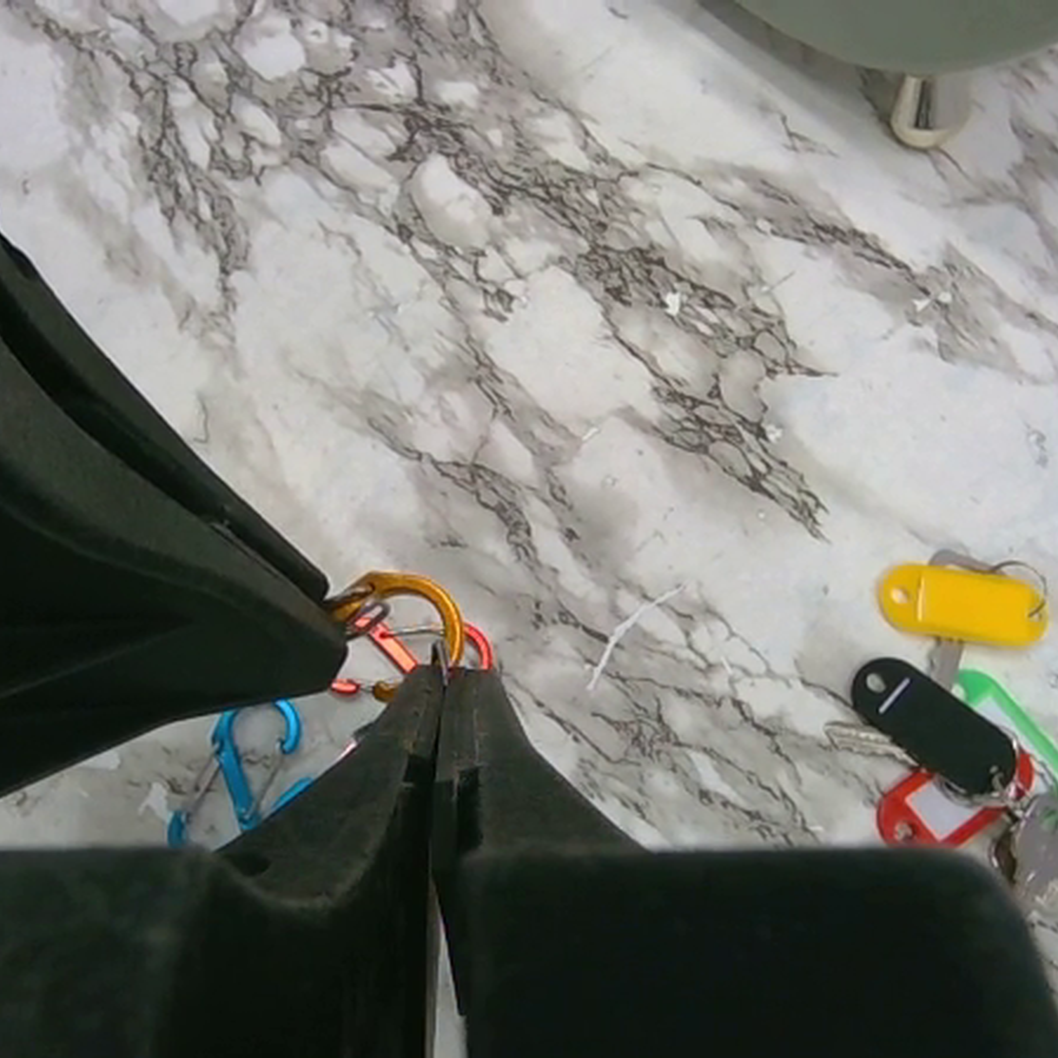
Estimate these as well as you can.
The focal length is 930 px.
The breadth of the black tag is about 0.022 m.
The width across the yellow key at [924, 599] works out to 0.020 m.
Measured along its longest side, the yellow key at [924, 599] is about 0.049 m.
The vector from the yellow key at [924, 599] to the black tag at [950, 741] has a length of 0.043 m.
